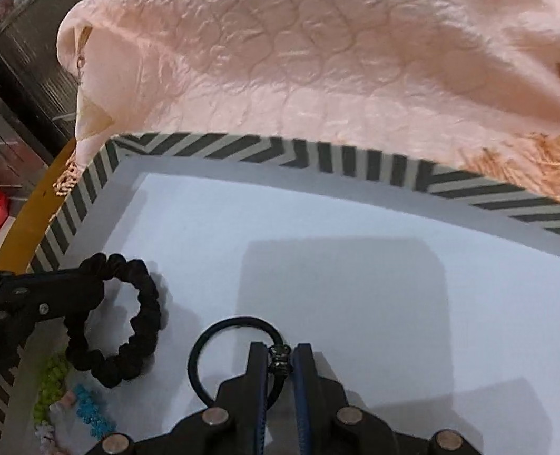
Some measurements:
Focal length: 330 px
Is the spot at (340, 438) set back farther from the camera than the spot at (549, 324)?
=> no
What's the depth of the spot at (3, 234) in this frame? Use a full sentence.
=> The spot at (3, 234) lies at roughly 1.648 meters from the camera.
Please identify which of the spot at (42, 162) and the spot at (419, 333) is nearest the camera. Use a full sentence.
=> Between the spot at (42, 162) and the spot at (419, 333), the one closer to the camera is the spot at (419, 333).
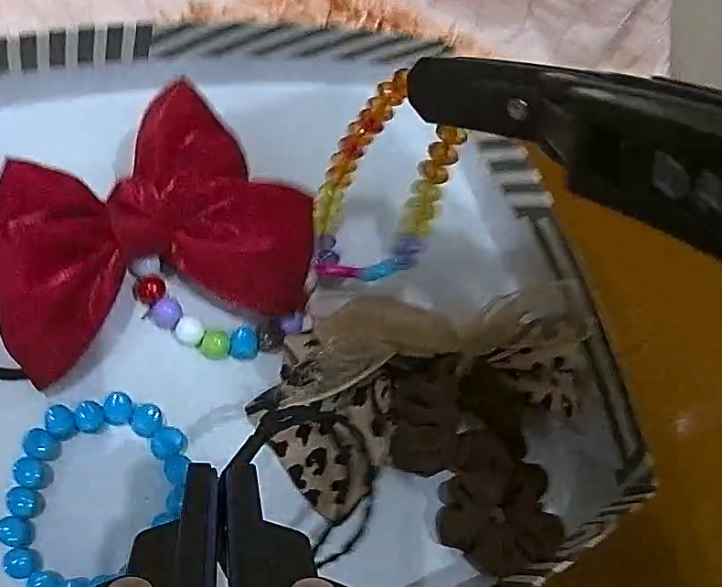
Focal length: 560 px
Is the spot at (267, 403) set back farther from the camera than the spot at (217, 526)?
=> yes
What's the depth of the spot at (587, 320) in this frame? Use a full sentence.
=> The spot at (587, 320) lies at roughly 0.220 meters from the camera.
Please identify which of the spot at (36, 23) and the spot at (181, 247) is nearest the camera. Use a full sentence.
=> Between the spot at (36, 23) and the spot at (181, 247), the one closer to the camera is the spot at (181, 247).
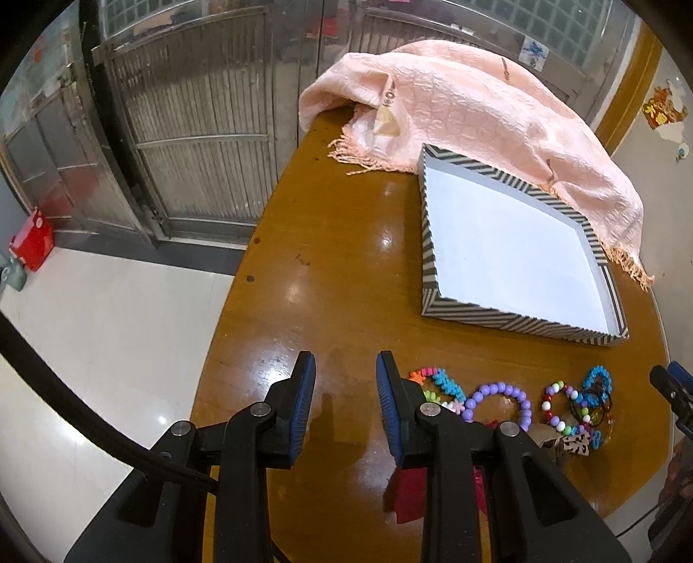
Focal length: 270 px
Is the spot at (272, 209) set back farther from the camera than the spot at (303, 73)?
=> no
What's the depth of the spot at (504, 260) in this frame? Use a full sentence.
=> The spot at (504, 260) lies at roughly 0.261 meters from the camera.
Please identify which of the spot at (349, 429) and the spot at (496, 218) is nearest the camera. Use a full sentence.
=> Between the spot at (349, 429) and the spot at (496, 218), the one closer to the camera is the spot at (349, 429).
